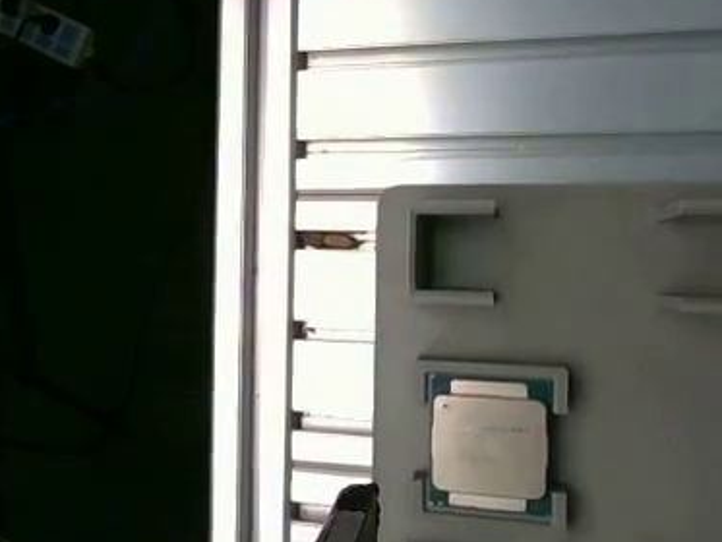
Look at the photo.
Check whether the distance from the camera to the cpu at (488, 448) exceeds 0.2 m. Yep.
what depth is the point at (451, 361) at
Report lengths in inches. Looks like 12.4 in.
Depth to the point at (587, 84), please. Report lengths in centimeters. Approximately 31.3 cm.
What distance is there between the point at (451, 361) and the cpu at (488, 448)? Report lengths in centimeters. I get 3.6 cm.
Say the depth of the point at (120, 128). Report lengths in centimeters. About 112.3 cm.
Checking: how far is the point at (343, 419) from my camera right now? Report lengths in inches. Estimated at 13.1 in.
